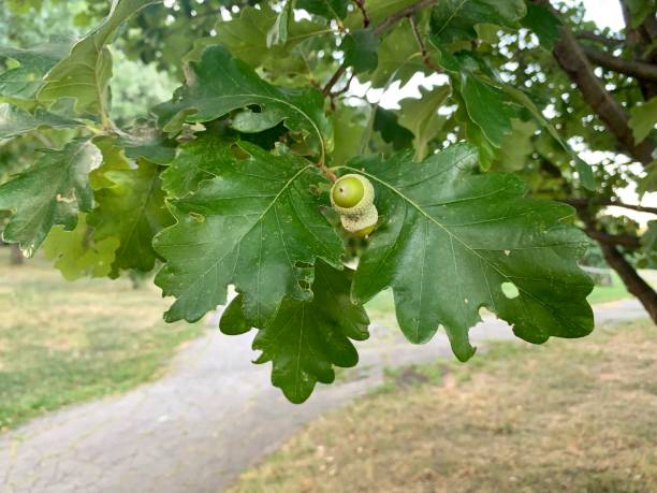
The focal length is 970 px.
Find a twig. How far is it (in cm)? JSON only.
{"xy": [422, 46], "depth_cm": 58.2}
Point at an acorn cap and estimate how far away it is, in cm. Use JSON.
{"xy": [363, 201], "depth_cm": 45.4}
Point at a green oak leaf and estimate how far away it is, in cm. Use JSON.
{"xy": [470, 251], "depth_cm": 45.6}
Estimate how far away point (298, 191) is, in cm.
45.7
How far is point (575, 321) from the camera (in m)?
0.449
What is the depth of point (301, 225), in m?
0.449
